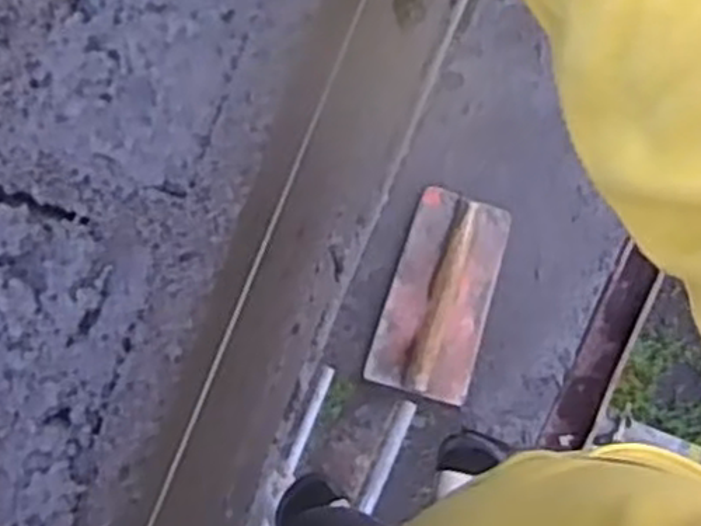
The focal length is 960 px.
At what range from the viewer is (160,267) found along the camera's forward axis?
1.048 feet

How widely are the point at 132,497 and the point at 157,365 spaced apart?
0.147ft

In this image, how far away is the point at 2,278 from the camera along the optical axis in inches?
12.81

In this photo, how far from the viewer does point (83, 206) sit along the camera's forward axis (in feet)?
1.061

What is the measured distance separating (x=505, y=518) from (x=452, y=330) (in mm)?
960

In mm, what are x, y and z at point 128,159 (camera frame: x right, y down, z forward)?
(-69, -32, 322)

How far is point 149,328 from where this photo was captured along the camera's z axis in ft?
1.049

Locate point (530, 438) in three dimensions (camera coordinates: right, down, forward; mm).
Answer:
(270, 263, 1397)

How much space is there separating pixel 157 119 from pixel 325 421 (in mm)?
1123

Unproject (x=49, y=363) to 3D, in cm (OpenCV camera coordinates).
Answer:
(-9.5, 3.3, 32.0)

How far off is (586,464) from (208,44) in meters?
0.283

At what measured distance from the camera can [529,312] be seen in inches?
55.46

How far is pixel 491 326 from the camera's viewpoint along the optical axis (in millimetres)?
1403

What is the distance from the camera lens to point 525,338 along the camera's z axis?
1.407 m

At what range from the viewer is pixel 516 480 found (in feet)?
1.539

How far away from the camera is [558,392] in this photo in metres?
1.408
